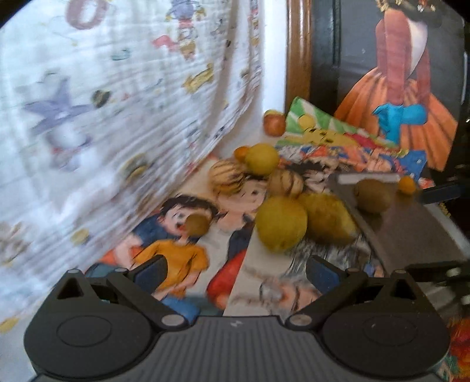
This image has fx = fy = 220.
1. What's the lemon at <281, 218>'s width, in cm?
5 cm or so.
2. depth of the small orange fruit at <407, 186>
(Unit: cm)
31 cm or so.
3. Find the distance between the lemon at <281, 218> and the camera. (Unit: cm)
It's about 21 cm away.
